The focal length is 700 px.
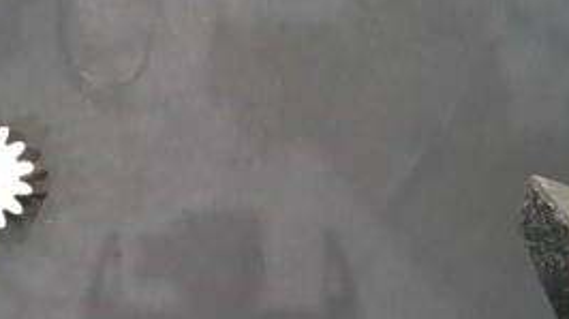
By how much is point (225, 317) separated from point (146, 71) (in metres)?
0.124

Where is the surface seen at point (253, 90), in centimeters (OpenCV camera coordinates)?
(-1.6, -3.2, 33.8)

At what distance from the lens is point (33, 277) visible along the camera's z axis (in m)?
0.321

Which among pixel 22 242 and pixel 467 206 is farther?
pixel 467 206

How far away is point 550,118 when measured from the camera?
352mm

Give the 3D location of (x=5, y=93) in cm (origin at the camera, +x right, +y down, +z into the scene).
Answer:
(-13.5, -3.2, 32.6)

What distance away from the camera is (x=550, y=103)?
353 millimetres

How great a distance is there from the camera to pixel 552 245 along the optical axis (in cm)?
12.0

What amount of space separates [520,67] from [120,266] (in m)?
0.213

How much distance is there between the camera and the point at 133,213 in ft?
1.078

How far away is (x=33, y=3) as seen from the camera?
0.330 m

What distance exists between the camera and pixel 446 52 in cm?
34.9

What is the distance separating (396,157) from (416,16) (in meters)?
0.067

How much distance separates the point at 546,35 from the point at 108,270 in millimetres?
237

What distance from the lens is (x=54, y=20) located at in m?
0.330

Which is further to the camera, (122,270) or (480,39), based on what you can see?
(480,39)

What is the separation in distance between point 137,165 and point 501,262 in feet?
0.592

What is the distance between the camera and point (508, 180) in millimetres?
348

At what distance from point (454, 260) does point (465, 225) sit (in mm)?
17

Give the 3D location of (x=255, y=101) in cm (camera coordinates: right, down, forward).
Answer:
(-1.5, -2.7, 33.8)
